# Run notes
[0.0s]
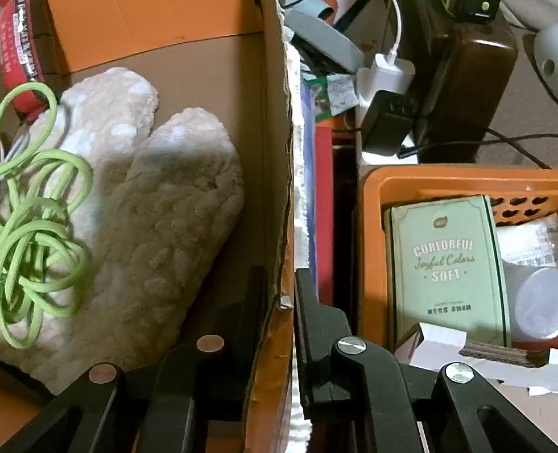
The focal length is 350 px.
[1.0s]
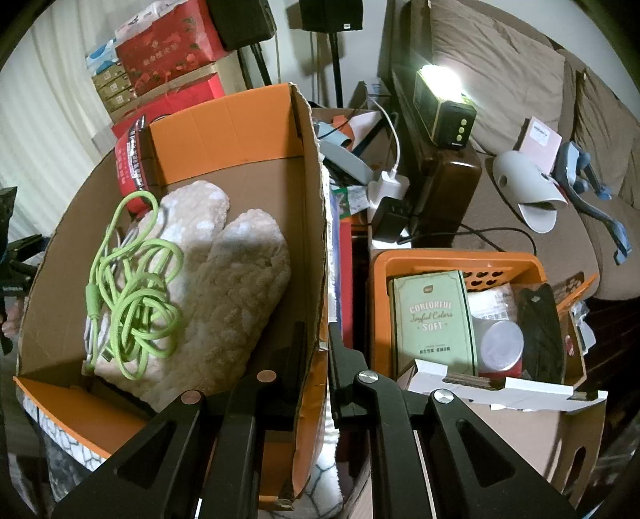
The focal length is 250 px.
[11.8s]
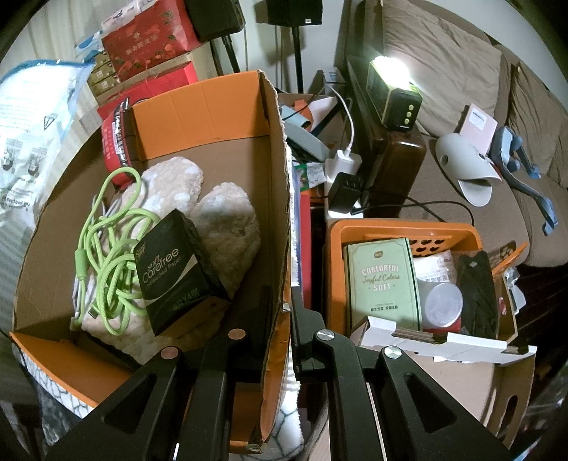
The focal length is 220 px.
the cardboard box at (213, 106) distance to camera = 9.0 inches.
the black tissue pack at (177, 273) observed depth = 4.6 inches.
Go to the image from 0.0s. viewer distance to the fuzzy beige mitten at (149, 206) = 6.1 inches.
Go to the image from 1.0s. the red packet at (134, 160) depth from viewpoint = 7.6 inches.
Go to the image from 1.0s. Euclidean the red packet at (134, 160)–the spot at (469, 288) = 17.0 inches.
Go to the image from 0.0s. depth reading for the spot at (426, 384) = 2.9 inches.
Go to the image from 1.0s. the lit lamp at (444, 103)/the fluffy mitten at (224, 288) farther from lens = The lit lamp.
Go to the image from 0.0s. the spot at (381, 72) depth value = 14.9 inches.
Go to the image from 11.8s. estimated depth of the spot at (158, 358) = 2.4 inches.
